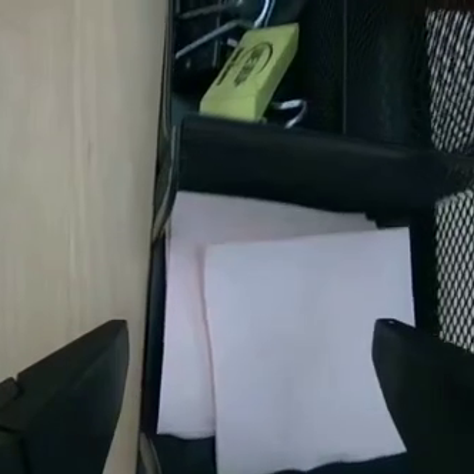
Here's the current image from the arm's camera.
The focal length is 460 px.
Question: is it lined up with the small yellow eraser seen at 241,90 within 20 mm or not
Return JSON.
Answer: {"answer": false}

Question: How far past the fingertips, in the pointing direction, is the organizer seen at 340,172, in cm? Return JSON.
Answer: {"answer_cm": 5}

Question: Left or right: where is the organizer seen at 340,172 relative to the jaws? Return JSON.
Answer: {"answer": "right"}

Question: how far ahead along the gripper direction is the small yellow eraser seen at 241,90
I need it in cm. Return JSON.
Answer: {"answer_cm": 6}

